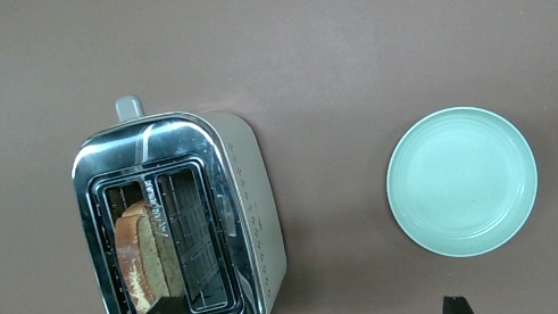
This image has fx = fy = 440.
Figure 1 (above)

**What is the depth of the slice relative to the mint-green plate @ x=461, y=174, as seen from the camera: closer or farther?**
closer

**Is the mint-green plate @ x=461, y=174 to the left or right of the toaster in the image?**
right

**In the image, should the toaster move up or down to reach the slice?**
down

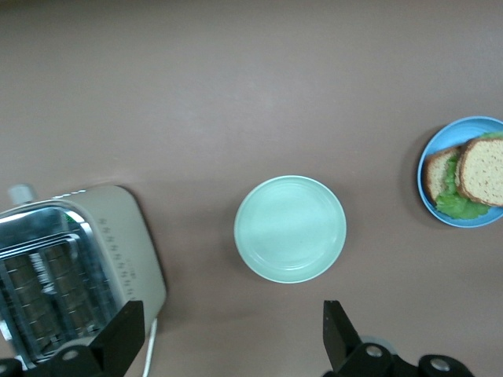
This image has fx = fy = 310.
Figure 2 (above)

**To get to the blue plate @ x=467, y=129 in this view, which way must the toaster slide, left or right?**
right

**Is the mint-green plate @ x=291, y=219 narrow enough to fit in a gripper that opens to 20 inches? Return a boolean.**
True

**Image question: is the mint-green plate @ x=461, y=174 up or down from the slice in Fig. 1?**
up

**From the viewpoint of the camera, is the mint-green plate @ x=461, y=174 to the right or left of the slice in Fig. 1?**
right

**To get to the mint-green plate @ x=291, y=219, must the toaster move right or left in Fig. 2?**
right

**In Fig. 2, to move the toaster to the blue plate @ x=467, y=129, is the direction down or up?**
up

